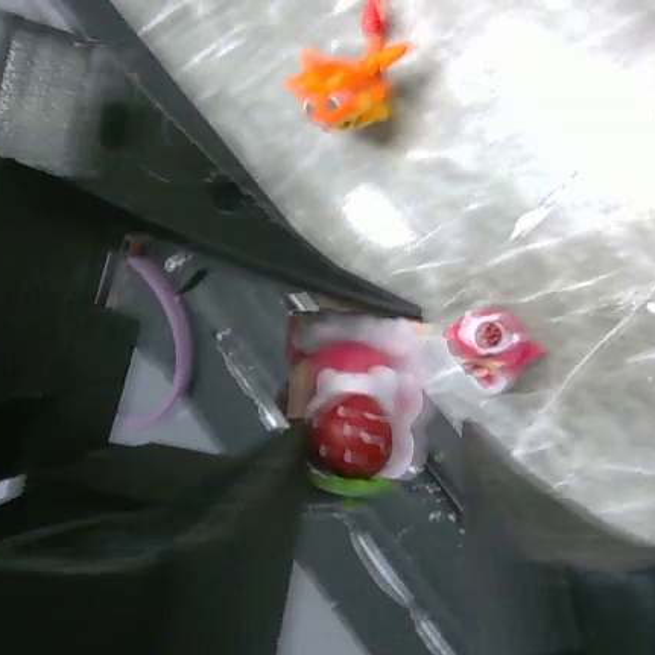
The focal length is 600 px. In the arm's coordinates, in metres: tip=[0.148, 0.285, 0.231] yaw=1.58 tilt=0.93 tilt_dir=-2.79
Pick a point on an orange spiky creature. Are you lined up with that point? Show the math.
Orange spiky creature: pixel (347, 82)
Going straight down, the gripper lands at: (381, 435)
Gap right in the picture ≈ -0.104 m
Gap up in the picture ≈ 0.171 m
Picture right, in the arm's axes = (cos(yaw), sin(yaw)) = (cos(1.58), sin(1.58)) = (-0.009, 1.000)
Picture up, in the arm's axes = (-sin(yaw), cos(yaw)) = (-1.000, -0.009)
Move = gap right × picture right + gap up × picture up = -0.104 × (-0.009, 1.000) + 0.171 × (-1.000, -0.009) = (-0.170, -0.106) m
Goal = tip + move = (0.148, 0.285) + (-0.170, -0.106) = (-0.022, 0.179) m
Distance to move = √((-0.170)² + (-0.106)²) = 0.200 m
Lined up (within 0.02 m)? 0.200 ≥ 0.02, so no
